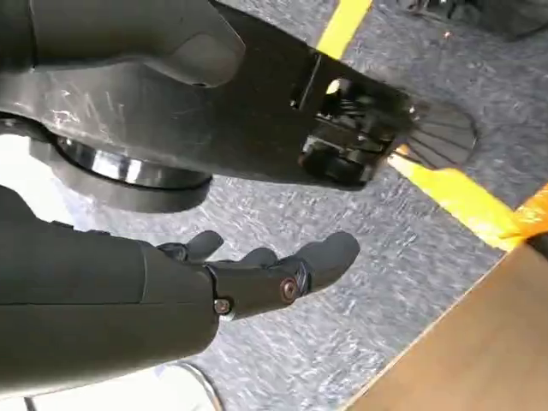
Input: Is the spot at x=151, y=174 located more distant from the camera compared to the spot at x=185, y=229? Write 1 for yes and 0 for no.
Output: 0
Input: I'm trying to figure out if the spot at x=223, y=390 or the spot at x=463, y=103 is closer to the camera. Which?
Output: The spot at x=463, y=103 is in front.
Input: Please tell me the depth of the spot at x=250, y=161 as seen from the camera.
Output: 27.0 centimeters or so.
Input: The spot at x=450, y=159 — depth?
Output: Estimated at 67.1 centimeters.
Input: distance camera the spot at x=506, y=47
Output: Looks like 61.9 centimeters.
